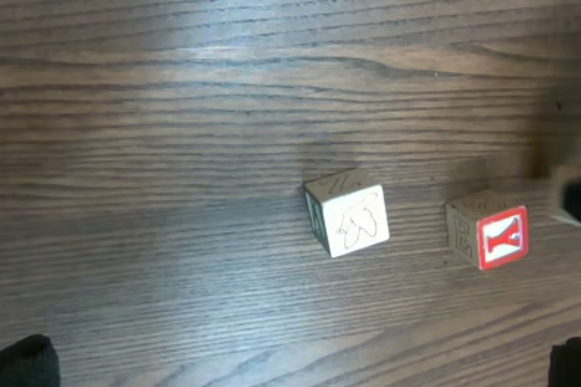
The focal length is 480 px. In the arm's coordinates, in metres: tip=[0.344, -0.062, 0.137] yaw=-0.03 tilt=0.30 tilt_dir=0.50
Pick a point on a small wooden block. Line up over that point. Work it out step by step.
Small wooden block: pixel (489, 222)
Where the gripper would land: (217, 174)
Gap right in the image ~ 0.133 m
Gap up in the image ~ -0.025 m
Image right, in the arm's axes = (cos(yaw), sin(yaw)) = (cos(-0.03), sin(-0.03)) = (1.000, -0.030)
Image up, in the arm's axes = (-sin(yaw), cos(yaw)) = (0.030, 1.000)
Move = gap right * image right + gap up * image up = 0.133 * (1.000, -0.030) + (-0.025) * (0.030, 1.000) = (0.132, -0.029) m
Goal = tip + move = (0.344, -0.062) + (0.132, -0.029) = (0.476, -0.091) m
Length of the move = sqrt(0.132**2 + (-0.029)**2) = 0.135 m
Lined up before the move (within 0.02 m)? 0.135 >= 0.02, so no
